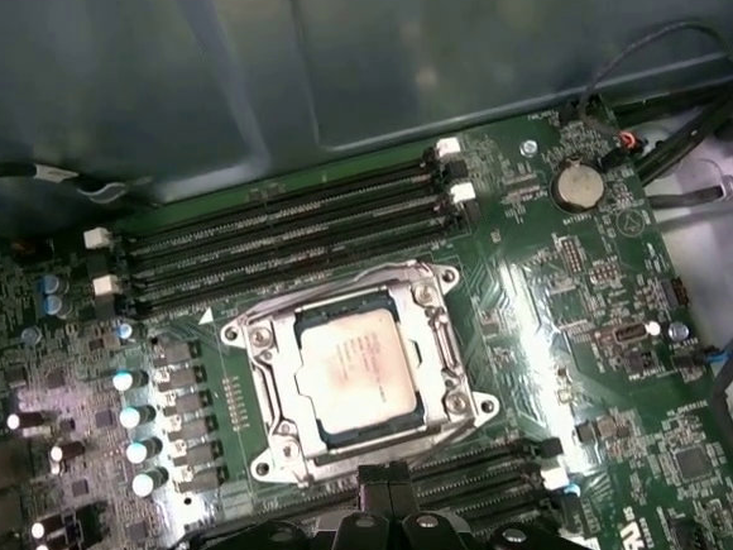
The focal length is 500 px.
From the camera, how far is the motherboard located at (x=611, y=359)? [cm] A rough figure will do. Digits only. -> 21
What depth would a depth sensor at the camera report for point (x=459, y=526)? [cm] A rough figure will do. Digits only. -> 11
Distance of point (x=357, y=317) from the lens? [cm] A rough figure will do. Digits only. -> 20
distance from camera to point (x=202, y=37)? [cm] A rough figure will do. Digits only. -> 13
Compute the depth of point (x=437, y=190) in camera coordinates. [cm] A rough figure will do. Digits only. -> 22
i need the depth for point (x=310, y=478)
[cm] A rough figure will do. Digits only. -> 20
